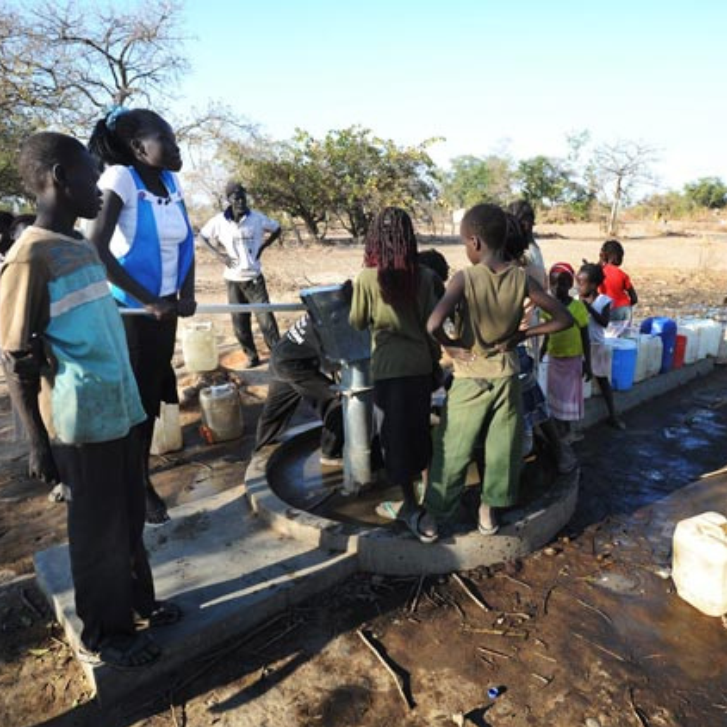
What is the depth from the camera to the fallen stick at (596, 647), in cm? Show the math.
Opposite edges: (570, 631), (629, 662)
Actual size across the view ≈ 29.0 cm
Apparent size = √((629 - 570)² + (662 - 631)²) = 67 px
Focal length ≈ 630 px
Distance from the camera = focal length · actual size / apparent size = 630 · 29.0 / 67 = 272.7 cm
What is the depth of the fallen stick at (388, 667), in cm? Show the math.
Opposite edges: (359, 627), (413, 709)
Actual size across the view ≈ 39.9 cm
Apparent size = √((413 - 359)² + (709 - 627)²) = 98 px
Distance from the camera = focal length · actual size / apparent size = 630 · 39.9 / 98 = 256.5 cm
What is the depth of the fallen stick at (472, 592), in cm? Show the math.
Opposite edges: (454, 573), (487, 612)
Actual size across the view ≈ 25.3 cm
Apparent size = √((487 - 454)² + (612 - 573)²) = 51 px
Distance from the camera = focal length · actual size / apparent size = 630 · 25.3 / 51 = 312.5 cm
